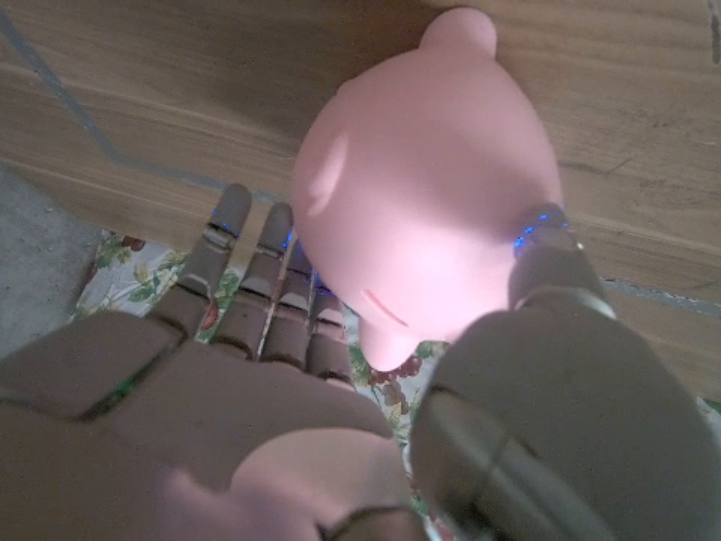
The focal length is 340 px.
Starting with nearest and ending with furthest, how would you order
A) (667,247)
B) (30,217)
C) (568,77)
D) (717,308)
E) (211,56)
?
1. (568,77)
2. (211,56)
3. (667,247)
4. (717,308)
5. (30,217)

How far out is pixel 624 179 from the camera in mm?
212

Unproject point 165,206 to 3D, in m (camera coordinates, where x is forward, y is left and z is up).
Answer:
(0.395, 0.240, 0.072)

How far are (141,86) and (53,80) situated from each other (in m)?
0.082

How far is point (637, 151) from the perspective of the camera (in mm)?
194

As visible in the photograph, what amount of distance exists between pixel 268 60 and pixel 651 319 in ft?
1.346

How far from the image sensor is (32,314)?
1.582 feet

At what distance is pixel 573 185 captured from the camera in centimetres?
22.4

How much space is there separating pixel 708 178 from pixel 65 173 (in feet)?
1.867

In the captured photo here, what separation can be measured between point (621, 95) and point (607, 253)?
14.6cm

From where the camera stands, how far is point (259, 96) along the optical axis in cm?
21.1

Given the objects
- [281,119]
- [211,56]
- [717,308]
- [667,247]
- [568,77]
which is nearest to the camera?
[568,77]

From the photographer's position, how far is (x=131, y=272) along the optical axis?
54.8 cm

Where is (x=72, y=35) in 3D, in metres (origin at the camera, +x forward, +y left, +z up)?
(0.197, 0.179, 0.135)

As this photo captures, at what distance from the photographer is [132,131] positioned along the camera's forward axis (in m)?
0.271

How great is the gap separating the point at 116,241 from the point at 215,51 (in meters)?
0.524

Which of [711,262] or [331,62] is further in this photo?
[711,262]

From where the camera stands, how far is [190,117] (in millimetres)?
241

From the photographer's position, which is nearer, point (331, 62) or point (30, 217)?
point (331, 62)

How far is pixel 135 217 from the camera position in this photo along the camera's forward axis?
17.59 inches

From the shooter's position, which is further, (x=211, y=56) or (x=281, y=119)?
(x=281, y=119)

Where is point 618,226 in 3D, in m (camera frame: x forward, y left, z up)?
(0.249, -0.174, 0.027)

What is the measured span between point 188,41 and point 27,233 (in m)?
0.480
